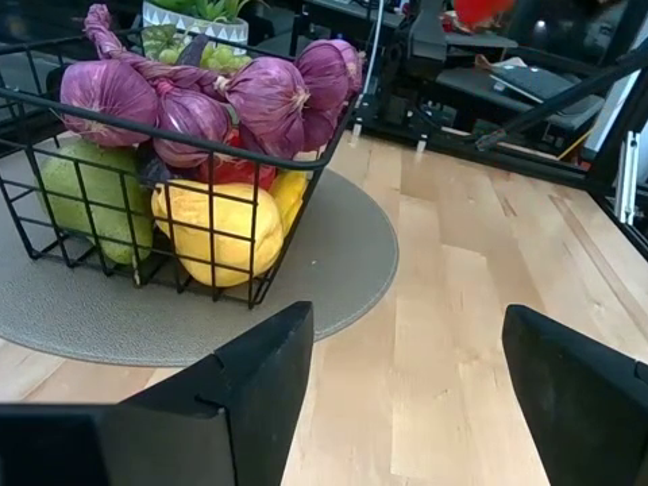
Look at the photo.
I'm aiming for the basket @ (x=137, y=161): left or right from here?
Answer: left
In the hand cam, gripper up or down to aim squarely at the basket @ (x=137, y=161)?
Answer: up
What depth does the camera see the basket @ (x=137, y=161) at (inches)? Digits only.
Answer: 11.2
